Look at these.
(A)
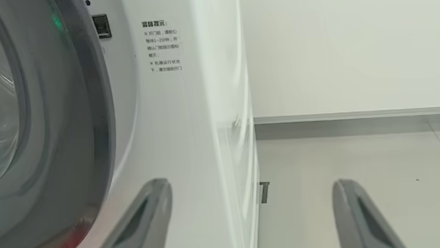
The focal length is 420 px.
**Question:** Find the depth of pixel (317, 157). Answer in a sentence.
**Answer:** In camera coordinates, pixel (317, 157) has a depth of 37.1 inches.

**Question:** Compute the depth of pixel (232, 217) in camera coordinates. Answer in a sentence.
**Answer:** Pixel (232, 217) has a depth from the camera of 16.7 inches.

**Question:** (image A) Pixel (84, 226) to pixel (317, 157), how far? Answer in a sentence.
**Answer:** The segment joining pixel (84, 226) and pixel (317, 157) has a length of 25.9 inches.

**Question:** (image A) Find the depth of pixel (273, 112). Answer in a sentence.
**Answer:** The distance from the camera to pixel (273, 112) is 38.6 inches.

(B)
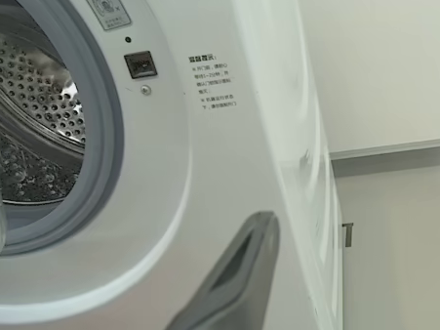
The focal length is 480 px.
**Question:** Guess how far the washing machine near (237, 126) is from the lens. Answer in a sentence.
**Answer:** The washing machine near (237, 126) is at a depth of 15.7 inches.

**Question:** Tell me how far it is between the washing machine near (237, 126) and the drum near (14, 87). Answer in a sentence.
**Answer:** Going straight from the washing machine near (237, 126) to the drum near (14, 87) covers 9.2 inches.

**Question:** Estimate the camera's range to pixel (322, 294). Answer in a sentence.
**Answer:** The distance from the camera to pixel (322, 294) comes out to 19.9 inches.

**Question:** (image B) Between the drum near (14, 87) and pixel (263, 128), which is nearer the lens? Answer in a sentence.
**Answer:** Of pixel (263, 128) and the drum near (14, 87), nearest the camera position is pixel (263, 128).

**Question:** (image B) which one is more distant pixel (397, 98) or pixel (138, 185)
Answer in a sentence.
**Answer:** Checking pixel (397, 98) against pixel (138, 185), the farther from the camera turns out to be pixel (397, 98).

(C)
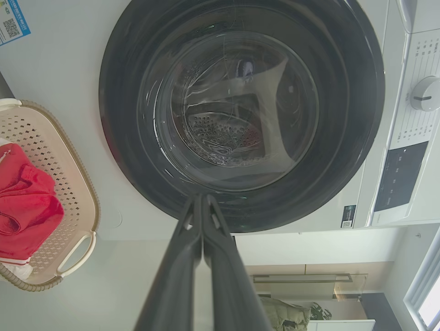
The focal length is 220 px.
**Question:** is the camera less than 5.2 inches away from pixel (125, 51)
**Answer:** no

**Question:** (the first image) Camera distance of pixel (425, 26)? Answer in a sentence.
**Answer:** Pixel (425, 26) sits 34.3 inches from the camera.

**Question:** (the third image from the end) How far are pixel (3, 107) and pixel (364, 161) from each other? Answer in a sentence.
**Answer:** A straight line from pixel (3, 107) to pixel (364, 161) would be 28.4 inches long.

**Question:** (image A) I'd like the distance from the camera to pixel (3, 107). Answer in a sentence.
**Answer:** In camera coordinates, pixel (3, 107) has a depth of 16.6 inches.

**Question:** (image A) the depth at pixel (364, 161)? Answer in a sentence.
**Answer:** The distance between the lens and pixel (364, 161) is 35.4 inches.

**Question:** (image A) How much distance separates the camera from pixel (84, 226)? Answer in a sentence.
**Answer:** The distance from the camera to pixel (84, 226) is 15.2 inches.

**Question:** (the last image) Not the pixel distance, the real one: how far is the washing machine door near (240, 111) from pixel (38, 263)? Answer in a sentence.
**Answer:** Measured point to point, the washing machine door near (240, 111) and pixel (38, 263) are 16.1 inches apart.

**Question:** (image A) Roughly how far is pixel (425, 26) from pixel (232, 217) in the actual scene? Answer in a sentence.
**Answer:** Pixel (425, 26) and pixel (232, 217) are 26.6 inches apart.

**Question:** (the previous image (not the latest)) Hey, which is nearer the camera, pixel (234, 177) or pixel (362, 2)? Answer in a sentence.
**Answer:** Comparing pixel (234, 177) and pixel (362, 2), the smaller distance from the camera belongs to pixel (234, 177).

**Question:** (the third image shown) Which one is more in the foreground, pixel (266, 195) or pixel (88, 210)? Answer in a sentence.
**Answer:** Between pixel (266, 195) and pixel (88, 210), the one more in the foreground is pixel (88, 210).

